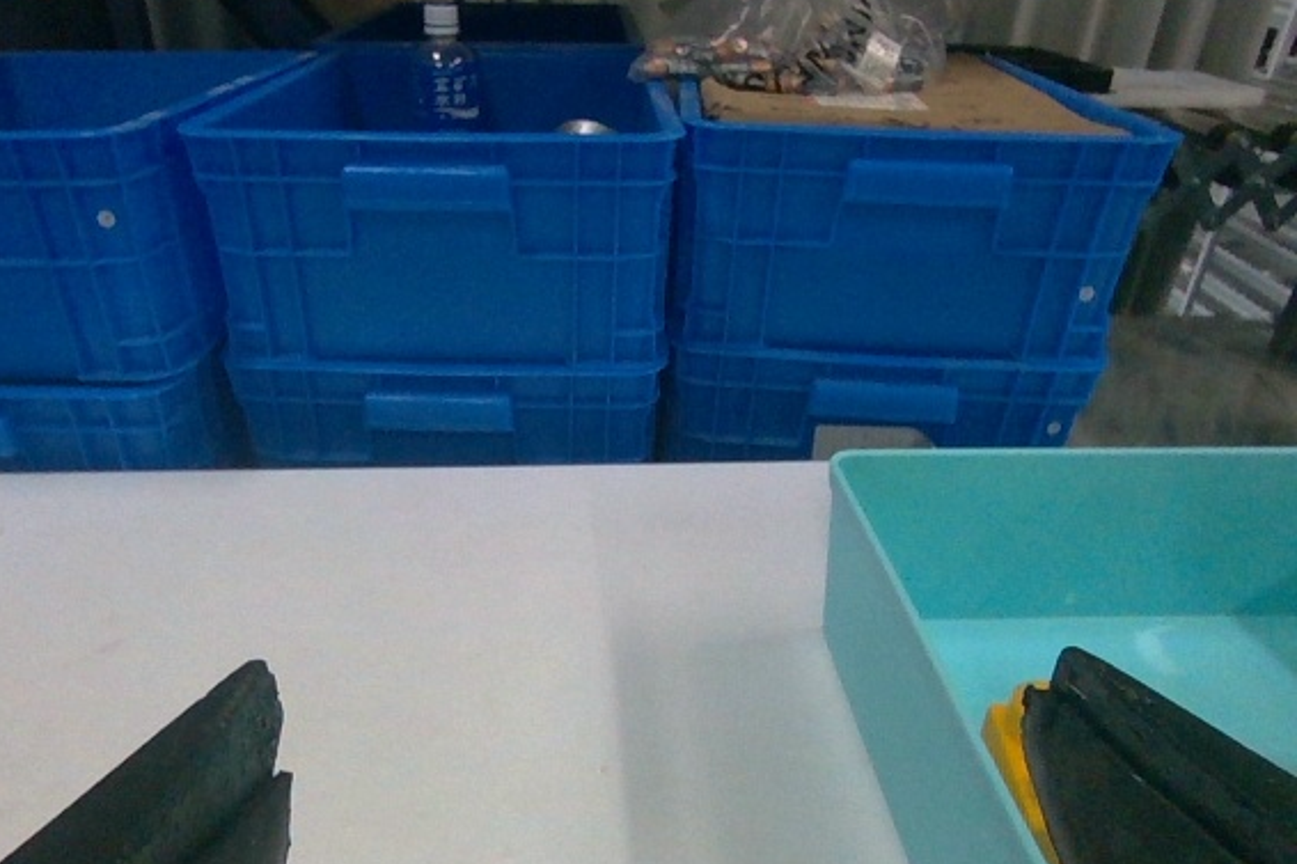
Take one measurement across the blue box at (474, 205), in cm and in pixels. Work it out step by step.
True size: about 29.2 cm
Opposite edges: (208, 203), (669, 208)
Apparent size = sqrt((669 - 208)^2 + (208 - 203)^2) = 461 px
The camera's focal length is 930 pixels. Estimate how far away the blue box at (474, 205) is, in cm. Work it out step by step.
Distance from the camera = focal length * true size / apparent size = 930 * 29.2 / 461 = 58.9 cm
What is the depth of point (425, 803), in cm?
38.6
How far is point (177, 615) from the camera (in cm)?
49.6
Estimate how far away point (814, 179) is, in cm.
61.4
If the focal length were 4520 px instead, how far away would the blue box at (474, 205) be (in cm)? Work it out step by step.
Distance from the camera = focal length * true size / apparent size = 4520 * 29.2 / 461 = 286.3 cm
